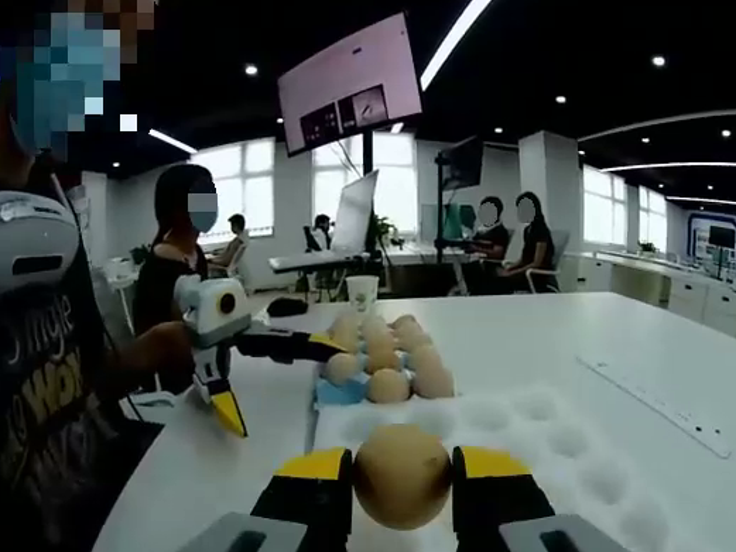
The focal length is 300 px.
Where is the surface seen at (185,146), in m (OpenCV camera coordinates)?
(-2.999, -2.181, 3.888)

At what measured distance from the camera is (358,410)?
0.25 metres

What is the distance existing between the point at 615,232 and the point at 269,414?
6986 mm

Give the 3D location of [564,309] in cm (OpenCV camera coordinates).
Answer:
(50.5, 7.7, 65.1)

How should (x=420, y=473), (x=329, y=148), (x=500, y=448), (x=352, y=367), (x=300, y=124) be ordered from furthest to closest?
(x=329, y=148), (x=300, y=124), (x=352, y=367), (x=500, y=448), (x=420, y=473)

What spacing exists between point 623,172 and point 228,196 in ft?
25.17

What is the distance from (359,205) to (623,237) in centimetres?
674.9

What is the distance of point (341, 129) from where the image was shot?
2.904 ft

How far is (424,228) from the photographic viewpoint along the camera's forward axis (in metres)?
4.28

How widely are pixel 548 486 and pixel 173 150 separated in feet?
19.37

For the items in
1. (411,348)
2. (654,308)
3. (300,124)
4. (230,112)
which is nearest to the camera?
(411,348)

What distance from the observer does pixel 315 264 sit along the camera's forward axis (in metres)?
0.81

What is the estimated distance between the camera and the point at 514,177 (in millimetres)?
4604

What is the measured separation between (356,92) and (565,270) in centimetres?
348.3

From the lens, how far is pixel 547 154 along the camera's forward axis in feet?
11.29

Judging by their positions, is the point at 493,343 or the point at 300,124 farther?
the point at 300,124

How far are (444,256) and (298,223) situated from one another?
3122mm

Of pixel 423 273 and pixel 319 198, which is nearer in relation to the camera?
pixel 423 273

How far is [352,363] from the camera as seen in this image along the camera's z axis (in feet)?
1.02

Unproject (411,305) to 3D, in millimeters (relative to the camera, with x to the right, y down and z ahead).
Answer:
(109, 73, 735)

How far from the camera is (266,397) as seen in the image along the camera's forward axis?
32.6 centimetres

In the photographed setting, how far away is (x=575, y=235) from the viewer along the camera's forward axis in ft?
12.05

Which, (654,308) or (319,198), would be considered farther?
(319,198)
